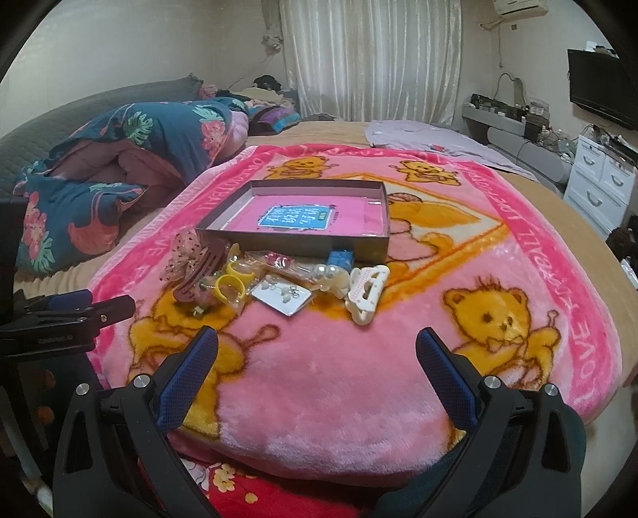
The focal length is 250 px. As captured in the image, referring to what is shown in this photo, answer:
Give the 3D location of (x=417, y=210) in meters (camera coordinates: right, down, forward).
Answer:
(0.201, -0.102, 0.451)

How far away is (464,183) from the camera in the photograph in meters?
0.57

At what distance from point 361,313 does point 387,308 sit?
0.04m

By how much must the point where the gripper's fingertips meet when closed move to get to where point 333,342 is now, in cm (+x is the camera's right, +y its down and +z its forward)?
(1.5, 4.2, 10.1)

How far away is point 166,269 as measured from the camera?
0.988ft

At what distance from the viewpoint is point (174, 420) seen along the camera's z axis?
0.199 ft

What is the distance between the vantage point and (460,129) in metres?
2.32

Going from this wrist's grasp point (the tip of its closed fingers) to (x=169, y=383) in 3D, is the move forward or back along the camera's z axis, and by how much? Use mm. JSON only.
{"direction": "back", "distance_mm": 63}

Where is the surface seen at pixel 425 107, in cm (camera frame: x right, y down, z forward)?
(127.0, -180.5, 223.7)

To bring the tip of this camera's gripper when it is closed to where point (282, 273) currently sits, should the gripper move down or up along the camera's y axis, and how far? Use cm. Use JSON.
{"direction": "up", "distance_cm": 2.2}

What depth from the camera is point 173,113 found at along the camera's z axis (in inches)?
20.07

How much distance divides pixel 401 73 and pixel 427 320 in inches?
115.28

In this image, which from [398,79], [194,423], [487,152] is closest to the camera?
[194,423]

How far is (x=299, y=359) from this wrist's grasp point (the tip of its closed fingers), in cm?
10.7

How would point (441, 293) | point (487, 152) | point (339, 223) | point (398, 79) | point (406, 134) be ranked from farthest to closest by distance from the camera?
1. point (398, 79)
2. point (406, 134)
3. point (487, 152)
4. point (339, 223)
5. point (441, 293)

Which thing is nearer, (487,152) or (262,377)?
(262,377)

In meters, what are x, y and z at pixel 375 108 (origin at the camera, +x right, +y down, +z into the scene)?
(0.677, -1.747, 2.347)

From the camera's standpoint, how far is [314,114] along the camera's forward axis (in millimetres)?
2406

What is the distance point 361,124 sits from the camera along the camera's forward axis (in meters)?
1.47

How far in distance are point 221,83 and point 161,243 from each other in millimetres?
2773

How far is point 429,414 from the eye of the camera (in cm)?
17.3

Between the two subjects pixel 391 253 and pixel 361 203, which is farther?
pixel 361 203

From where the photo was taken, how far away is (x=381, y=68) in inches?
79.29

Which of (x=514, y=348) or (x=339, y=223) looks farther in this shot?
(x=339, y=223)

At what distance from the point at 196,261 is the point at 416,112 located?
2.96 m

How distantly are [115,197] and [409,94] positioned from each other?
2928mm

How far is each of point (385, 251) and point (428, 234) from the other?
12.0 cm
